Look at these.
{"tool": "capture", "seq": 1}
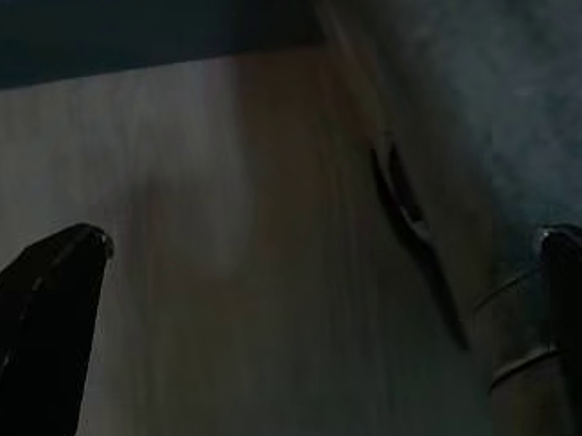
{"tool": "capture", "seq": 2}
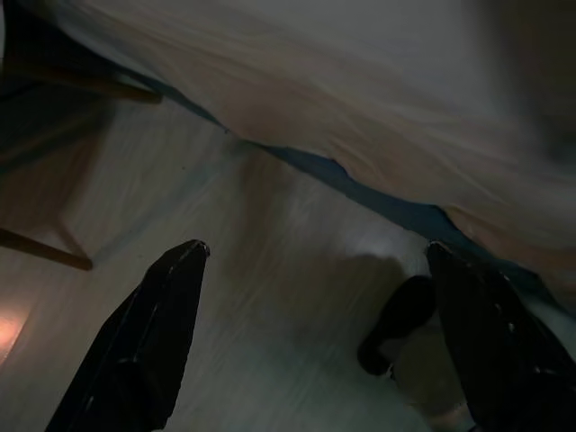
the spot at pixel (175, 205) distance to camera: 0.65 meters
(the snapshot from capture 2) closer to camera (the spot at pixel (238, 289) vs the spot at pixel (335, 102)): the spot at pixel (335, 102)
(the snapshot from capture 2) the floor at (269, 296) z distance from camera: 0.62 meters
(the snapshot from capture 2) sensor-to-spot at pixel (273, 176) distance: 0.64 meters
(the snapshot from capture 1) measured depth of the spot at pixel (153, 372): 0.50 meters
